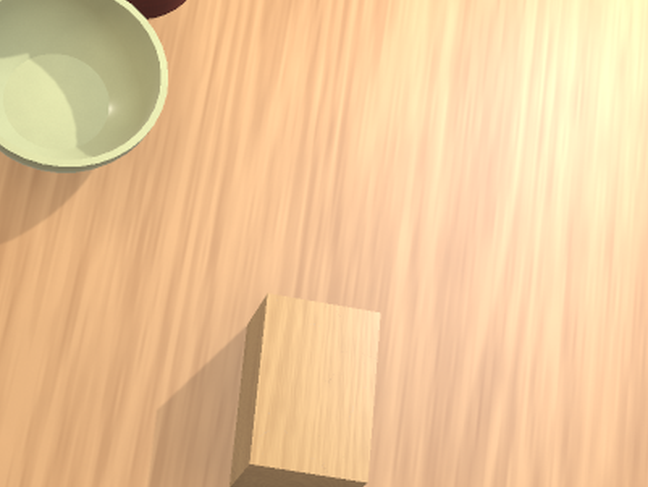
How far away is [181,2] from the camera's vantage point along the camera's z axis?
748 mm

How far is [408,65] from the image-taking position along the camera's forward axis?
2.519 feet

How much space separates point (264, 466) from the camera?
2.112 ft

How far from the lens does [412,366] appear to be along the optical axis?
0.715m

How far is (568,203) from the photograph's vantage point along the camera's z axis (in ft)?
2.500

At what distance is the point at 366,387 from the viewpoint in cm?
66.5

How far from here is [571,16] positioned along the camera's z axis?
799 mm

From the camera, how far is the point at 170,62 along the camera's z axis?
739 millimetres

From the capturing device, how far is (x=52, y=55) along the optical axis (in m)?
0.722
